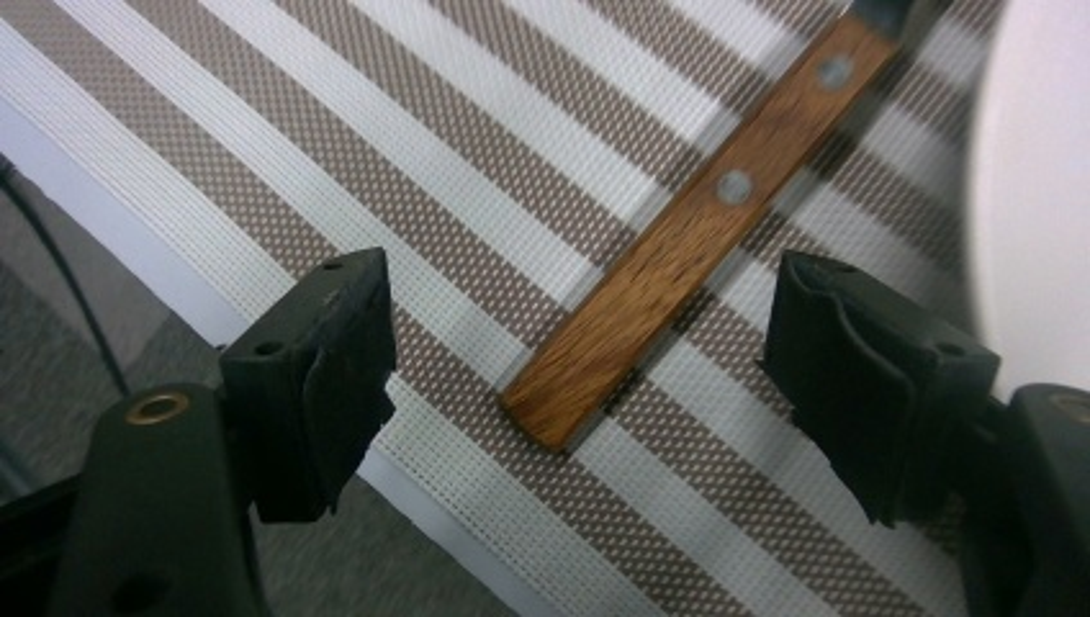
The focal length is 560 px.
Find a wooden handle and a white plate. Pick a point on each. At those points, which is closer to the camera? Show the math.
Wooden handle: pixel (587, 353), depth ~ 10.7 cm
White plate: pixel (1027, 227), depth ~ 8.4 cm
Comparison: 8.4 < 10.7
Closer to the camera: white plate
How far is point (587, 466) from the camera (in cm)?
11.5
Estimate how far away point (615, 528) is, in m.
0.113
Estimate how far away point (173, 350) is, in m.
0.639
